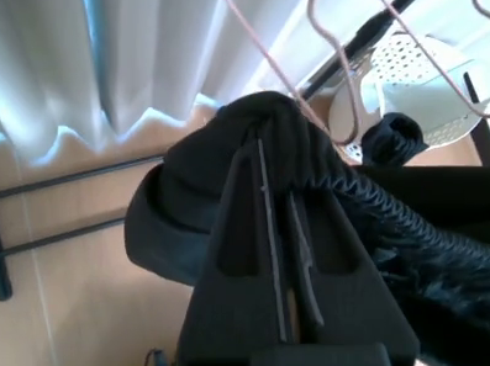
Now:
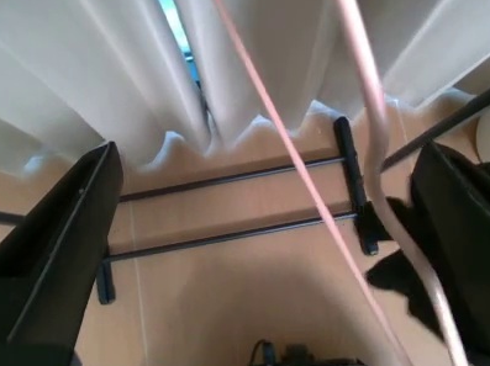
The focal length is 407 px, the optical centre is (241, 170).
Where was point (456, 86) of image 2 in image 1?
[311, 81]
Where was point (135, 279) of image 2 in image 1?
[33, 273]
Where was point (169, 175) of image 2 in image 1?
[62, 167]
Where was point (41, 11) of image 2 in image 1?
out of view
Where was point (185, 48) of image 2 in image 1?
[95, 35]
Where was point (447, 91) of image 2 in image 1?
[305, 85]
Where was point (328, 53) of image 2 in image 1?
[213, 47]
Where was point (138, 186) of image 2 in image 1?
[29, 180]
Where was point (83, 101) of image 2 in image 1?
out of view
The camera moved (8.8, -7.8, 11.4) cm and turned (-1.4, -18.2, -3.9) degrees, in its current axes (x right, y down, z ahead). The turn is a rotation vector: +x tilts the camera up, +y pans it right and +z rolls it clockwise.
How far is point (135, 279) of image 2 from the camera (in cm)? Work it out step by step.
Same point in image 1: (33, 273)
Lens distortion: small
Without the rotation = (33, 273) rotated by (1.4, 18.2, 3.9) degrees = (173, 244)
Shift in x = 173 - 135 = 38 px
Pixels from centre = 173 - 241 = -68 px
Depth = (focal length * move right - pixels from centre * move ahead) / shift = (407 * 8.8 - (-68) * 11.4) / 38 = (3581.6 - (-775.2)) / 38 = 4356.8 / 38 = 114.7 cm
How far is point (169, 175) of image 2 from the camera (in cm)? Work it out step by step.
Same point in image 1: (62, 167)
Lens distortion: small
Without the rotation = (62, 167) rotated by (1.4, 18.2, 3.9) degrees = (202, 151)
Shift in x = 202 - 169 = 33 px
Pixels from centre = 202 - 241 = -39 px
Depth = (focal length * move right - pixels from centre * move ahead) / shift = (407 * 8.8 - (-39) * 11.4) / 33 = (3581.6 - (-444.6)) / 33 = 4026.2 / 33 = 122.0 cm
